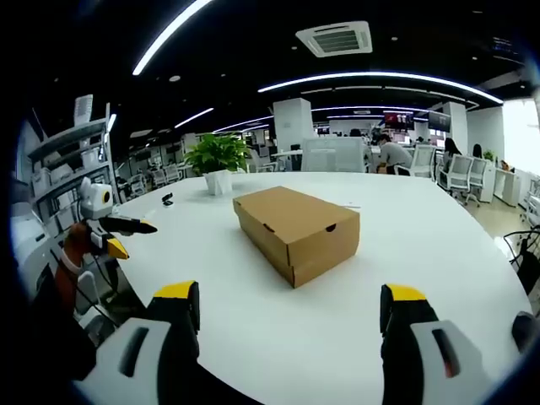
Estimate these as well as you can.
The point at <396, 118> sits 2610 millimeters from the camera.
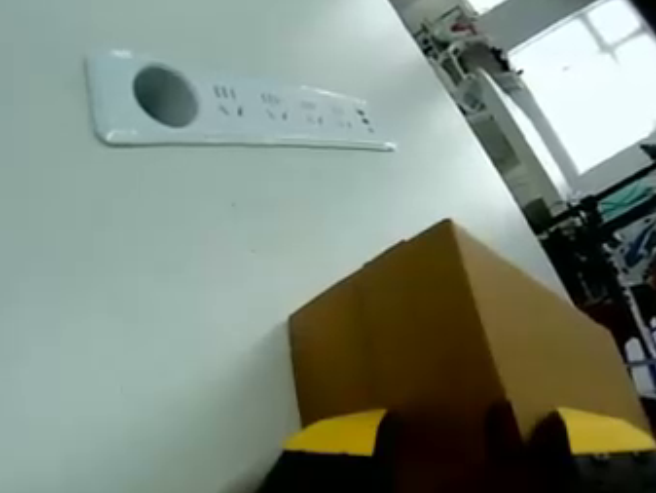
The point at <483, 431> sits 100 millimeters from the camera.
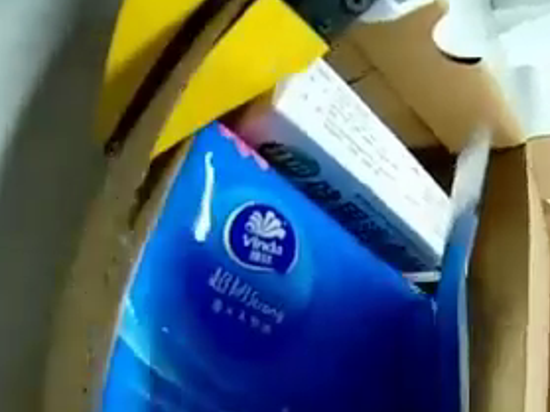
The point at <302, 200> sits 119 millimeters from the camera.
